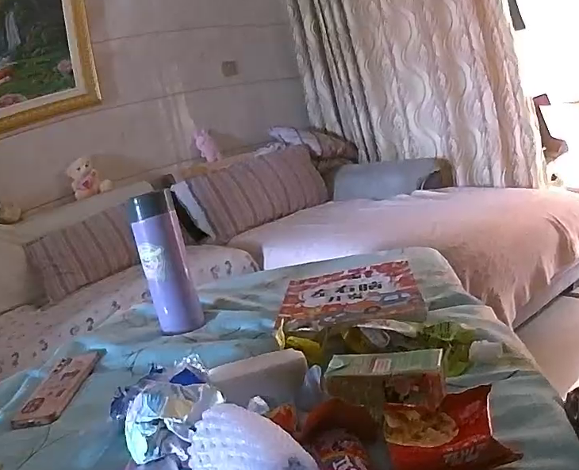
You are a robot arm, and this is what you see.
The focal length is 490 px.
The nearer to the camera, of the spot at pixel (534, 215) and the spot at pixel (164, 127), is the spot at pixel (534, 215).
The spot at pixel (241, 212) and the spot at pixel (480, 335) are 1.89 m apart.
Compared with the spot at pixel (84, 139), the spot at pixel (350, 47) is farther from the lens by 0.35 m.
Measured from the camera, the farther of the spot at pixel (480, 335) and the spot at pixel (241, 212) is the spot at pixel (241, 212).
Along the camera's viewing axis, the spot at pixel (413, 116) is 2.48 m out.
